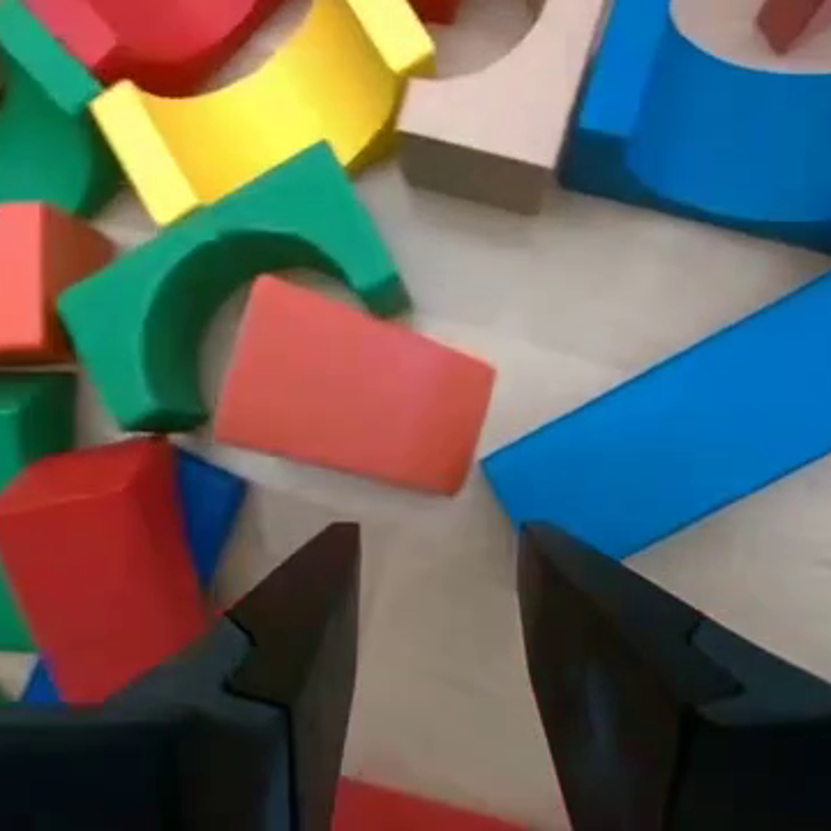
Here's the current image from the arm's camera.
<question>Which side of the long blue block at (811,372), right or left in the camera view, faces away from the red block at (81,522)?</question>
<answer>Right</answer>
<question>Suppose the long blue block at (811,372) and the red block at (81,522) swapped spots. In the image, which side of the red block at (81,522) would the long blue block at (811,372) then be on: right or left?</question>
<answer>Left</answer>
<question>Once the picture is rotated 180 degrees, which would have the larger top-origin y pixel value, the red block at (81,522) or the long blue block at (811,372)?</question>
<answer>The long blue block</answer>
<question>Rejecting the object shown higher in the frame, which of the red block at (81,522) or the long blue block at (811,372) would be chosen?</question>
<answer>The red block</answer>
